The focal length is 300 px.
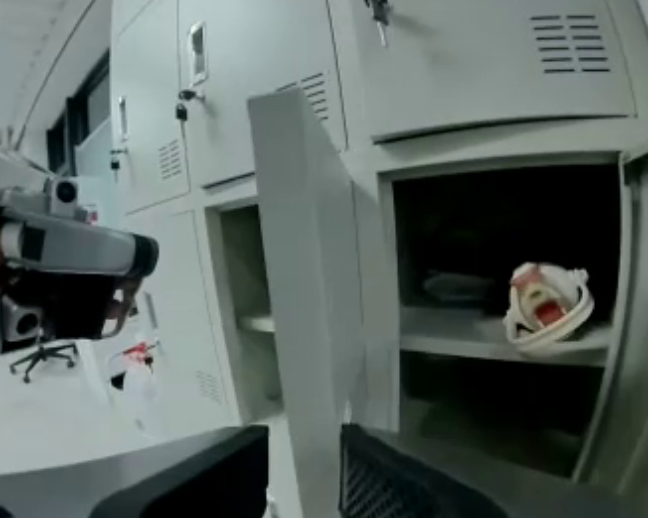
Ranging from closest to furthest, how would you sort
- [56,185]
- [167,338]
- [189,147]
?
[56,185] < [189,147] < [167,338]

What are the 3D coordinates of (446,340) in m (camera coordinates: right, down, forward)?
(0.158, 0.102, 0.366)

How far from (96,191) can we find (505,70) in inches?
74.82

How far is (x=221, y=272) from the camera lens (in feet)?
1.600

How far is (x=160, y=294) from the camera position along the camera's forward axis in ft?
1.903

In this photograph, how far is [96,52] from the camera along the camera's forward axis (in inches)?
71.36

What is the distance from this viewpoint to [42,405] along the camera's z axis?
4.504 ft

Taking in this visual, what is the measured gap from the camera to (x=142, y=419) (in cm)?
90.8

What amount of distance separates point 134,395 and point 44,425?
1.057 meters

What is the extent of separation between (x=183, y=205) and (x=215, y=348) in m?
0.263

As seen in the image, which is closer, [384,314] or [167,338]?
[384,314]

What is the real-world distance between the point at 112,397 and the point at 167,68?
5.363 ft

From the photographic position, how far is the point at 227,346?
49.5cm

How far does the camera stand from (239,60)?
1.234 ft

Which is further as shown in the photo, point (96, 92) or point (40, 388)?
point (96, 92)

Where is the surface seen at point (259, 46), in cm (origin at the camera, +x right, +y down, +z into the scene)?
(-8.2, -28.8, 35.8)

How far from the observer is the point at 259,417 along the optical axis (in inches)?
21.03

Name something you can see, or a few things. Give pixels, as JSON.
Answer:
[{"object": "locker door", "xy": [309, 328]}]
